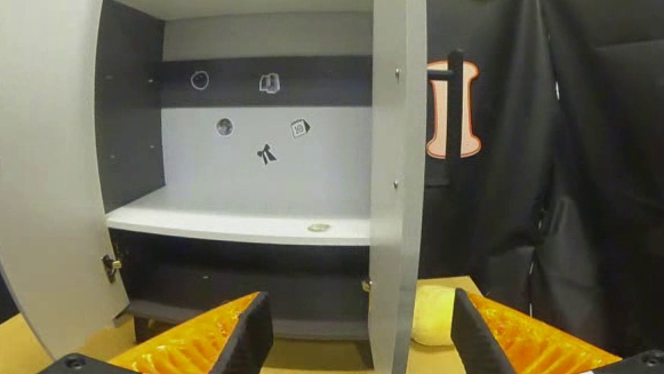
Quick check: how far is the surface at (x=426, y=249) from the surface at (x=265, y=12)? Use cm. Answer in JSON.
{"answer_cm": 90.0}
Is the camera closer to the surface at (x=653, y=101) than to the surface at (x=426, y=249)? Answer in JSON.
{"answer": true}
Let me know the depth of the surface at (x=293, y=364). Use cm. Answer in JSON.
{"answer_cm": 65.8}
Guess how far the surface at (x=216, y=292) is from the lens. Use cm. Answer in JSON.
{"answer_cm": 73.1}
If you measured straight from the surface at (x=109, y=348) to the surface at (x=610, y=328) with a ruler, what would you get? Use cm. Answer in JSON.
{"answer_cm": 117.2}
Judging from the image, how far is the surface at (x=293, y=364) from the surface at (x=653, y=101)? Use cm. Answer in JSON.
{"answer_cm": 96.1}
